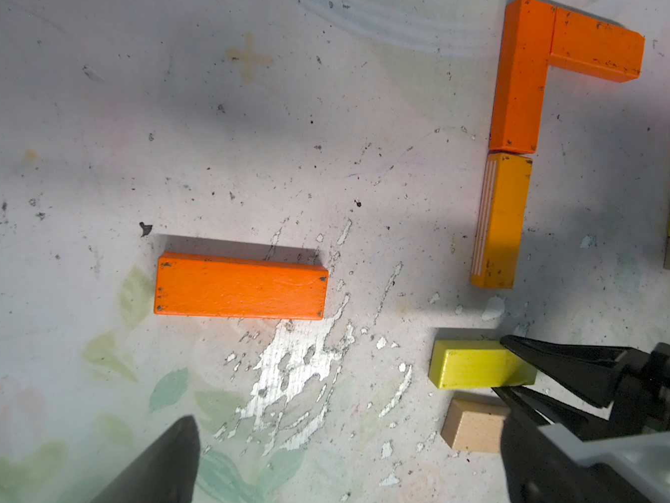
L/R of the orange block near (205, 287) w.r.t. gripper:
Left
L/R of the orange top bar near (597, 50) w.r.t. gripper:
Right
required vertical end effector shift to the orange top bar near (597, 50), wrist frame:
Up: 0.09 m
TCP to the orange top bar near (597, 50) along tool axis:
0.20 m
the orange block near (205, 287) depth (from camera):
0.18 m
